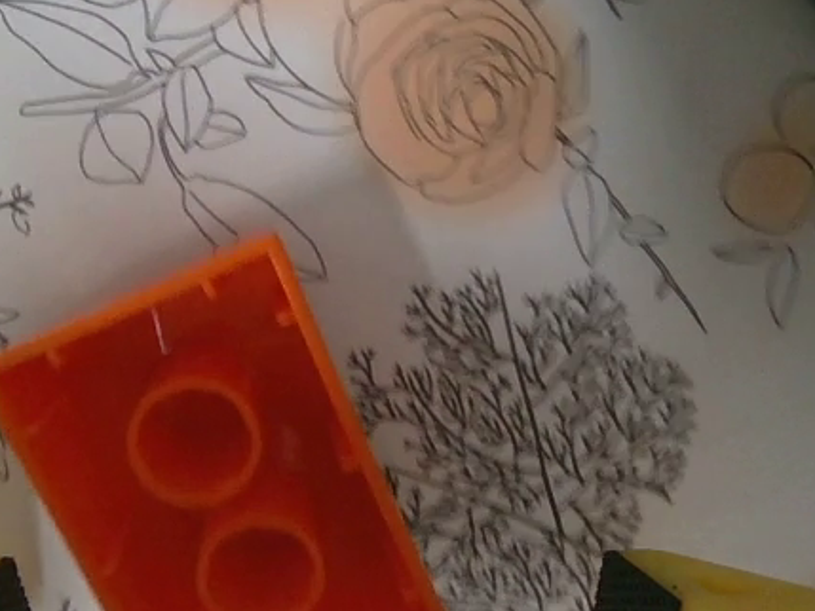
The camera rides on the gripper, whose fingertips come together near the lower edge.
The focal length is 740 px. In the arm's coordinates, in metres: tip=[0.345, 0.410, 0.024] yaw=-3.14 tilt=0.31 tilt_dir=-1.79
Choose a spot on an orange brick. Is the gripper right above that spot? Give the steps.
Orange brick: at (213, 515)
Going straight down, the gripper lands at: (313, 589)
Offset right in the picture: about -0.011 m
Offset up in the picture: about 0.015 m
Picture right, in the arm's axes = (cos(yaw), sin(yaw)) = (cos(-3.14), sin(-3.14)) = (-1.000, -0.002)
Picture up, in the arm's axes = (-sin(yaw), cos(yaw)) = (0.002, -1.000)
Move = offset right * picture right + offset up * picture up = -0.011 * (-1.000, -0.002) + 0.015 * (0.002, -1.000) = (0.011, -0.015) m
New position = tip + move = (0.345, 0.410) + (0.011, -0.015) = (0.356, 0.395) m
Distance to move = sqrt(0.011^2 + (-0.015)^2) = 0.019 m
Lined up (within 0.02 m)? 0.019 < 0.02, so yes
